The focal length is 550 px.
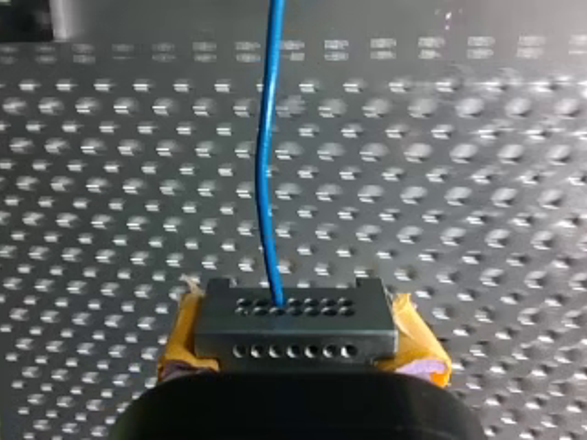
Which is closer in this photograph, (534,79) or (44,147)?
(534,79)

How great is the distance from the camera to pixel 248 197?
274 millimetres

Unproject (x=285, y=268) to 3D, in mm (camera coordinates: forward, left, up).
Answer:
(284, 4, -25)

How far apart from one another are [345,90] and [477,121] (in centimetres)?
5.9

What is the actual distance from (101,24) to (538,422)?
0.965 feet

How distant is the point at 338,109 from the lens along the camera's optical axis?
25.3cm

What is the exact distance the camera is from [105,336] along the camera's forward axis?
319 mm

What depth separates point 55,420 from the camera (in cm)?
34.5

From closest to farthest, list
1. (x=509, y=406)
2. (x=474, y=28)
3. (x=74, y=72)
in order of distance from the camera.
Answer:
(x=474, y=28), (x=74, y=72), (x=509, y=406)

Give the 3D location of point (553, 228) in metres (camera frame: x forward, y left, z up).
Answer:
(0.255, -0.118, -0.004)

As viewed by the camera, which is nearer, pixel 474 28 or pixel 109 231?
pixel 474 28

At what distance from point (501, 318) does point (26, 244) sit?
0.254 metres

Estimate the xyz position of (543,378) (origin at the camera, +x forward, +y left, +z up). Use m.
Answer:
(0.281, -0.127, -0.080)

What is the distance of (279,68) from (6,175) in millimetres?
157

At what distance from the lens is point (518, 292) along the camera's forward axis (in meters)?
0.268

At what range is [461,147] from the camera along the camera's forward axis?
250 millimetres

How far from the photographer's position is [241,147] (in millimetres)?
266

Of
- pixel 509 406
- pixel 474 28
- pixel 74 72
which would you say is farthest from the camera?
pixel 509 406

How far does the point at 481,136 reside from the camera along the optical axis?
24.7cm

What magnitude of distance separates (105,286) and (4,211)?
6.7cm

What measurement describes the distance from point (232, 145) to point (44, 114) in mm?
97

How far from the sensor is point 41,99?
27.4cm

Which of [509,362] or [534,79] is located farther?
[509,362]
